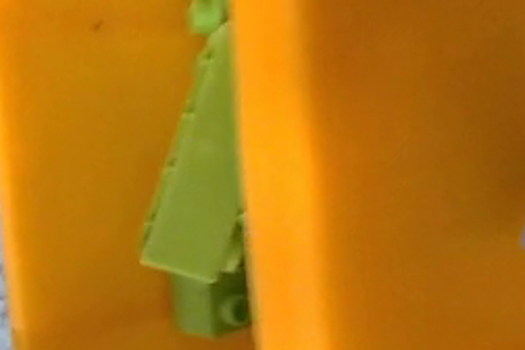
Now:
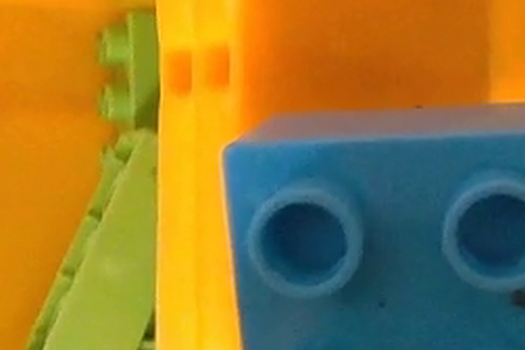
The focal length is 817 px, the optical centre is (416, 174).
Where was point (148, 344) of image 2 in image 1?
[246, 216]
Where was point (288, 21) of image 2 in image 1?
out of view
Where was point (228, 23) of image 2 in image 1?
out of view
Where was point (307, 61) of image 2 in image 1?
out of view
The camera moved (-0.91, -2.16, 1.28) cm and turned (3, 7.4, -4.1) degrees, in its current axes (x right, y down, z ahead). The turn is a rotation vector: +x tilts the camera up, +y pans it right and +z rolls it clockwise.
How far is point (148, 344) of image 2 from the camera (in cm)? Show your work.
In image 1: (246, 216)
Lens distortion: small
Without the rotation = (246, 216) rotated by (-3, -7.4, 4.1) degrees = (127, 245)
Parallax in y = 245 - 344 = -99 px
Pixels from centre = 245 - 174 = 71 px
Depth = (focal length * move down - pixels from centre * move ahead) / parallax = (817 * (-2.16) - 71 * 1.28) / (-99) = (-1764.72 - 90.88) / (-99) = -1855.6 / (-99) = 18.7 cm
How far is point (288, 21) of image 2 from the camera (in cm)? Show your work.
In image 1: out of view, so can't triangulate
Depth ~ 12.6 cm
